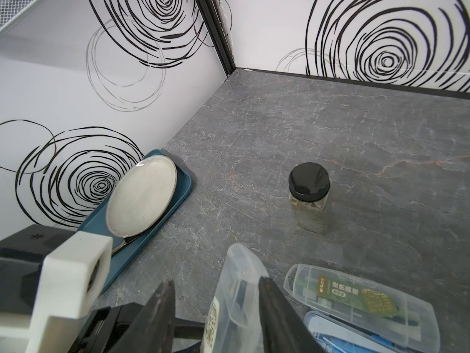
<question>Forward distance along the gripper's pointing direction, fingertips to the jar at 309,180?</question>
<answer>5.1 inches</answer>
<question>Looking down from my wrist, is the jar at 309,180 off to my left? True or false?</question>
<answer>false</answer>
